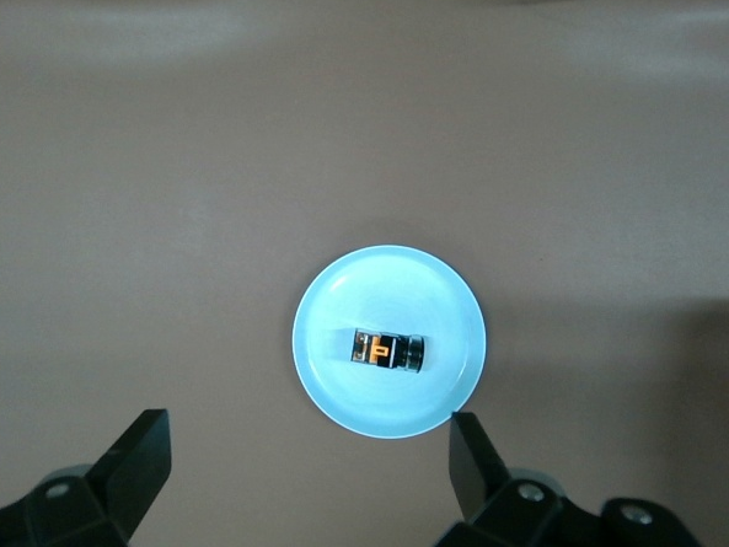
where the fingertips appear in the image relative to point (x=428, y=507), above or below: Above.
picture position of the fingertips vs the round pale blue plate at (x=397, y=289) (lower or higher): Lower.
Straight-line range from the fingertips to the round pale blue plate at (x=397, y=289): 319 mm.
